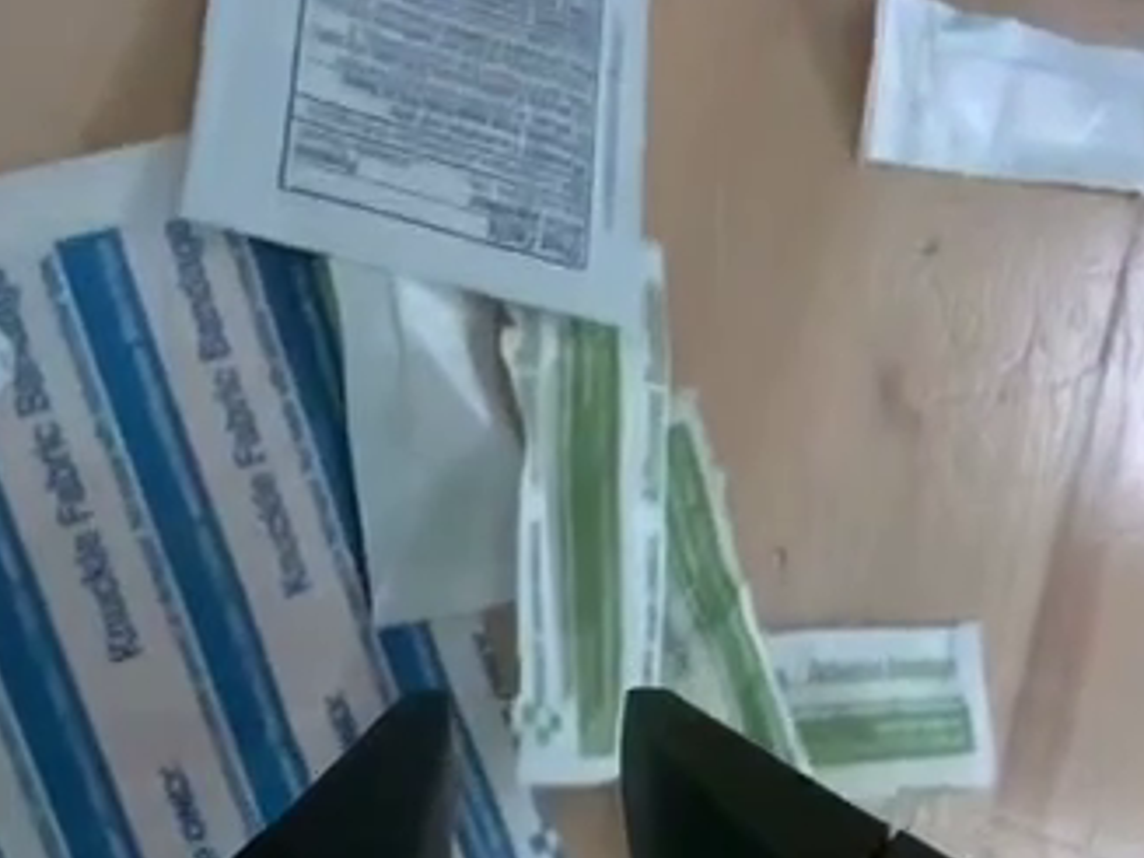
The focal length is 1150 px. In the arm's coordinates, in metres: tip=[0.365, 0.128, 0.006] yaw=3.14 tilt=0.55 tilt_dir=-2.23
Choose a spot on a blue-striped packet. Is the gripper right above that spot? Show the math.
Blue-striped packet: pixel (145, 656)
Going straight down, the gripper lands at: (504, 743)
Error right in the picture ≈ -0.037 m
Error up in the picture ≈ 0.009 m
Picture right, in the arm's axes = (cos(yaw), sin(yaw)) = (cos(3.14), sin(3.14)) = (-1.000, 0.002)
Picture up, in the arm's axes = (-sin(yaw), cos(yaw)) = (-0.002, -1.000)
Move = error right × picture right + error up × picture up = -0.037 × (-1.000, 0.002) + 0.009 × (-0.002, -1.000) = (0.037, -0.009) m
Target = tip + move = (0.365, 0.128) + (0.037, -0.009) = (0.402, 0.119) m
Distance to move = √(0.037² + (-0.009)²) = 0.038 m
Lined up (within 0.02 m)? 0.038 ≥ 0.02, so no
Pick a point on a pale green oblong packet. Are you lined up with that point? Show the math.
Pale green oblong packet: pixel (585, 369)
Going straight down, the gripper lands at: (504, 743)
Error right in the picture ≈ 0.010 m
Error up in the picture ≈ 0.041 m
Picture right, in the arm's axes = (cos(yaw), sin(yaw)) = (cos(3.14), sin(3.14)) = (-1.000, 0.002)
Picture up, in the arm's axes = (-sin(yaw), cos(yaw)) = (-0.002, -1.000)
Move = error right × picture right + error up × picture up = 0.010 × (-1.000, 0.002) + 0.041 × (-0.002, -1.000) = (-0.010, -0.041) m
Target = tip + move = (0.365, 0.128) + (-0.010, -0.041) = (0.355, 0.087) m
Distance to move = √((-0.010)² + (-0.041)²) = 0.042 m
Lined up (within 0.02 m)? 0.042 ≥ 0.02, so no
